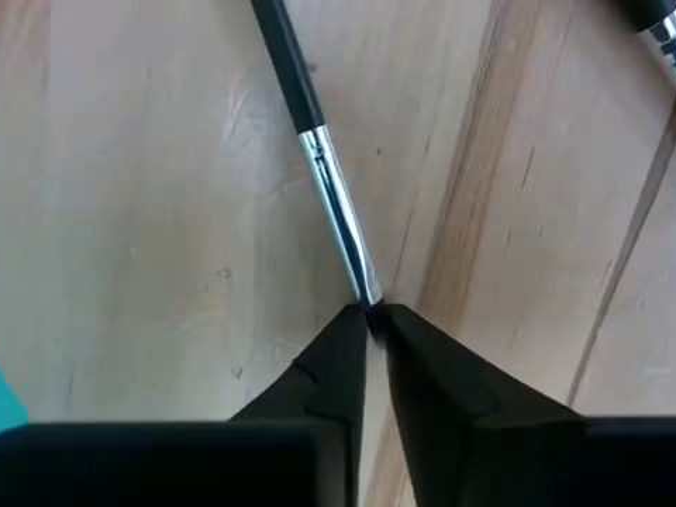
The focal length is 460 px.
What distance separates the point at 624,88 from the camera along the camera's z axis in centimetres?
9.3

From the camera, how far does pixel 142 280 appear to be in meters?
0.10

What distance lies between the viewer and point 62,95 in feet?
0.30

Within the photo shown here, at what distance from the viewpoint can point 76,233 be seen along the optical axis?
0.10m

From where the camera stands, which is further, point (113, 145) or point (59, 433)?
point (113, 145)

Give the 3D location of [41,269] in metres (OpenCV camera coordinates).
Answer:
(-0.067, 0.004, 0.103)

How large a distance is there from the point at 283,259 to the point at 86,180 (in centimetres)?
4.5

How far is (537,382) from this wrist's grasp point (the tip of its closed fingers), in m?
0.04

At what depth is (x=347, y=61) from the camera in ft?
0.30

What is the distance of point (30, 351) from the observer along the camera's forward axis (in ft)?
0.36

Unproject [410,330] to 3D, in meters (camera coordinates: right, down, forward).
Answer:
(0.014, 0.015, 0.089)

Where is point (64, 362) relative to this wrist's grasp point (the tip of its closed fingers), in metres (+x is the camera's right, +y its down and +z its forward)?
(-0.077, 0.009, 0.000)

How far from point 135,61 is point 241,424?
0.08 meters

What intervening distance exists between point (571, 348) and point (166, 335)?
0.10m

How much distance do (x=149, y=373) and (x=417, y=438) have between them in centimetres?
6.7

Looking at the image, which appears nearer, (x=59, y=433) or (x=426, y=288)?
(x=59, y=433)

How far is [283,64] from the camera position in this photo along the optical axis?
0.294ft

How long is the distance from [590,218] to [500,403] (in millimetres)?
58

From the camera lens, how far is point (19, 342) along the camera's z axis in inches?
4.26

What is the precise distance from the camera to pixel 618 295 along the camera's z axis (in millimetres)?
105

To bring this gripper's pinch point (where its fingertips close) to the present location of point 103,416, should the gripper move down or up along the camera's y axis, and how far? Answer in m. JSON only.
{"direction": "down", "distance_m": 0.023}

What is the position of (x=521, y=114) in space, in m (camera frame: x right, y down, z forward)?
(0.038, -0.029, 0.094)

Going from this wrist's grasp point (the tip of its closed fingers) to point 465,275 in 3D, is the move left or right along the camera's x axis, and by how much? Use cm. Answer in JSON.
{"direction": "right", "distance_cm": 1.8}

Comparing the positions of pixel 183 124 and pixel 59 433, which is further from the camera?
pixel 183 124
